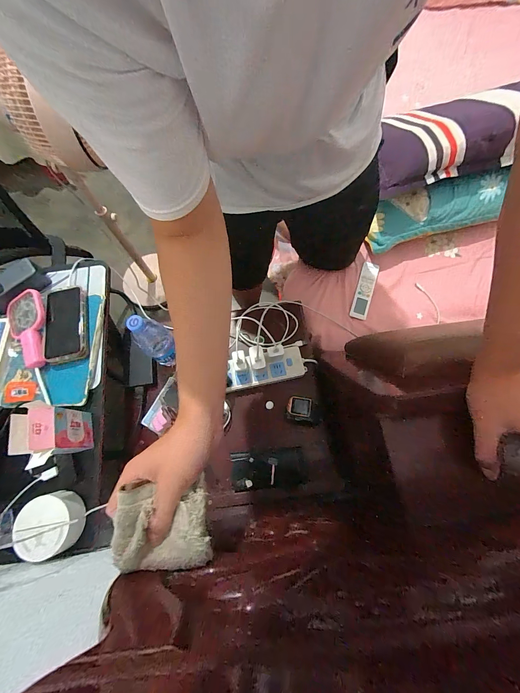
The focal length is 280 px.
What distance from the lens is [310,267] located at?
0.89m

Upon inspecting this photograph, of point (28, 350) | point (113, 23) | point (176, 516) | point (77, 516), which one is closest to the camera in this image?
point (113, 23)

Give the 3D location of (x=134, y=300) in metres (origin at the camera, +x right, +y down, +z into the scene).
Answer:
(-0.587, -0.218, 1.323)

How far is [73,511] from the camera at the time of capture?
45.1 cm

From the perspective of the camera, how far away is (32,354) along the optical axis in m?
0.55

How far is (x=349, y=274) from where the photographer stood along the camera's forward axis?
856 millimetres

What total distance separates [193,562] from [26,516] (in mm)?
367

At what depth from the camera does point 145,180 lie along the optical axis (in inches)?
10.20

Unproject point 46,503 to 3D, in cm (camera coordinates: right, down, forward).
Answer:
(-35.1, 25.8, 46.4)

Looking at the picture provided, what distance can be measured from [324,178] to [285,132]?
192 mm

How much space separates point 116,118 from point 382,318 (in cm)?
76.9

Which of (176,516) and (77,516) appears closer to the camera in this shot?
(176,516)

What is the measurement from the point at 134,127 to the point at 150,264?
4.175 feet

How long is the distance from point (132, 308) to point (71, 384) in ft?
2.76

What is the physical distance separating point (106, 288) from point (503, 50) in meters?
1.94

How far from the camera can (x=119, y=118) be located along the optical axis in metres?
0.21

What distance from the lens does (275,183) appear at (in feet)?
1.58

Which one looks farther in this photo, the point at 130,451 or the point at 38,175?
the point at 38,175

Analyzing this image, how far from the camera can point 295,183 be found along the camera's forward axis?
0.49 metres

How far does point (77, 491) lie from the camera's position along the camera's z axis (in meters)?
0.49

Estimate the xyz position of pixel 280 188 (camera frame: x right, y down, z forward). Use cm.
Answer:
(3.6, -27.8, 49.4)

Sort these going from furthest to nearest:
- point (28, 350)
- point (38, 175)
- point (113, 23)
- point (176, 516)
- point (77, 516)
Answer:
point (38, 175), point (28, 350), point (77, 516), point (176, 516), point (113, 23)

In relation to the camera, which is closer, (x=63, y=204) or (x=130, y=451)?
(x=130, y=451)
